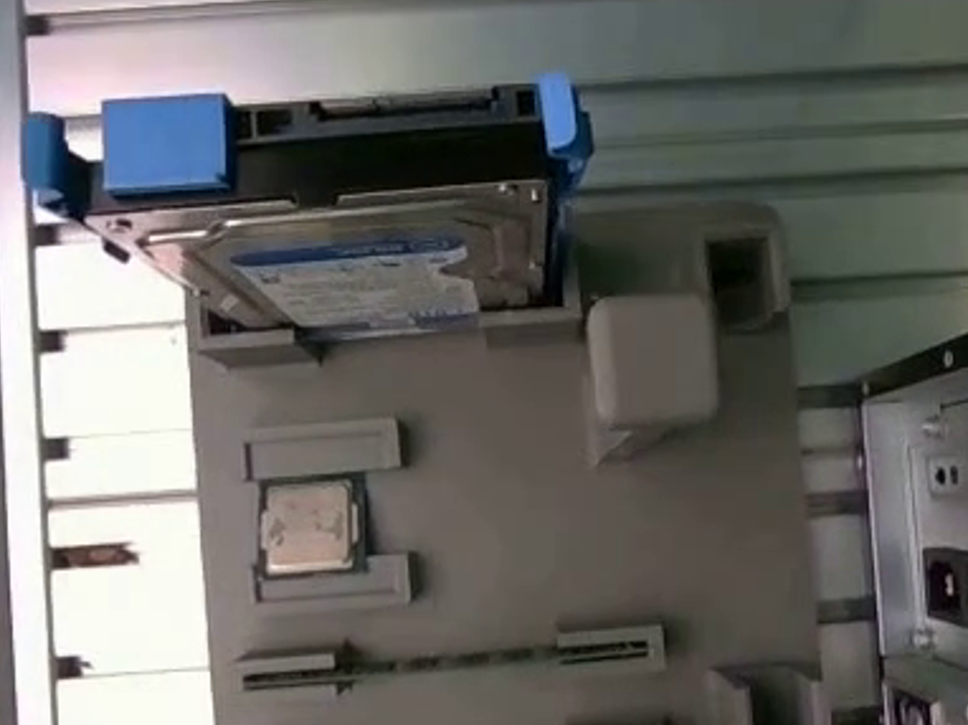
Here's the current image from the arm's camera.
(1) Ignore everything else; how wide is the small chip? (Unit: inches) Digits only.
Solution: 1.5
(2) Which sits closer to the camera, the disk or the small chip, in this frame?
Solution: disk
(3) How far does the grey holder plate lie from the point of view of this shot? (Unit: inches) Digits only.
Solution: 14.1
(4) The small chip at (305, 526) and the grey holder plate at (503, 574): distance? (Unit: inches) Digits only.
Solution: 2.8
